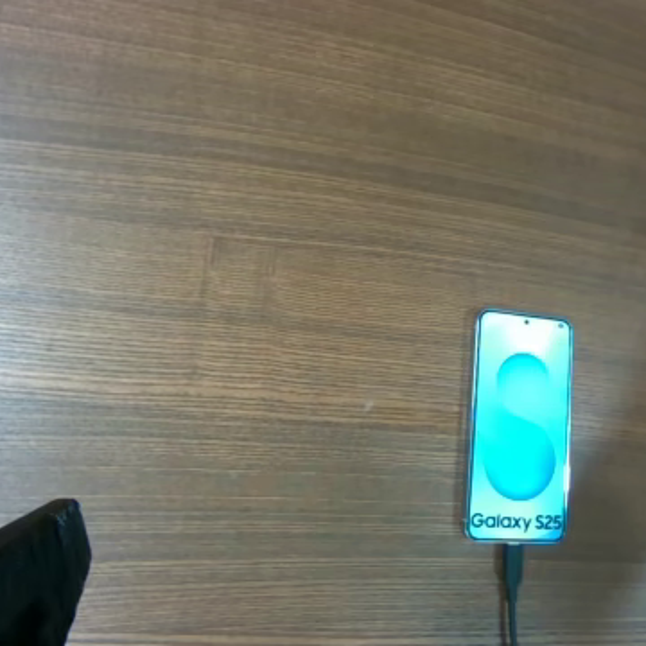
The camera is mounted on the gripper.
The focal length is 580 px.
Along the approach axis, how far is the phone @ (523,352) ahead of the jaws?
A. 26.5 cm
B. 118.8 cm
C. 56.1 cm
A.

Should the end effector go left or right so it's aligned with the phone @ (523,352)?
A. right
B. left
A.

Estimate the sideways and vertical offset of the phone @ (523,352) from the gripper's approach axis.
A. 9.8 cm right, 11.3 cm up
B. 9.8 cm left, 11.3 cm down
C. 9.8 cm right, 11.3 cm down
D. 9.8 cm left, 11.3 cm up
C.

